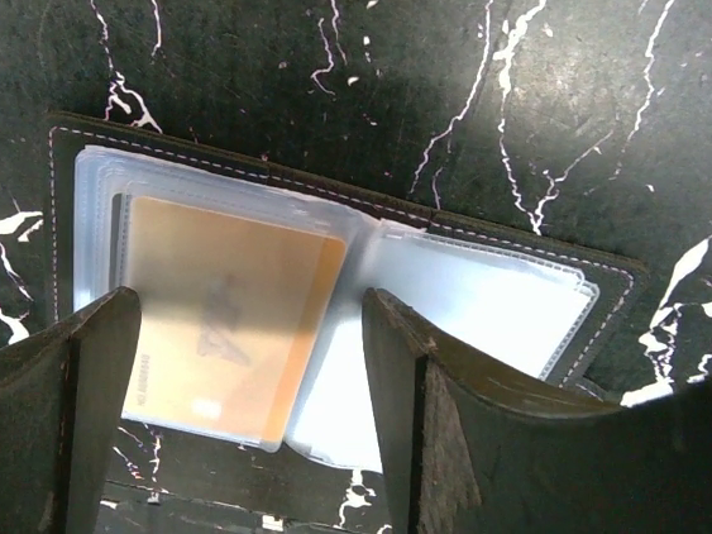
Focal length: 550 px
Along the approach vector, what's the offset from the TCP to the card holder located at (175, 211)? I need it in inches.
Roughly 0.6 in.
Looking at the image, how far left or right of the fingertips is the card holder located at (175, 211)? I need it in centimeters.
It's 1.8 cm to the left.
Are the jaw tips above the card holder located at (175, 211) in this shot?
No.
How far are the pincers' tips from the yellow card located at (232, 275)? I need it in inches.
Something like 0.3 in.
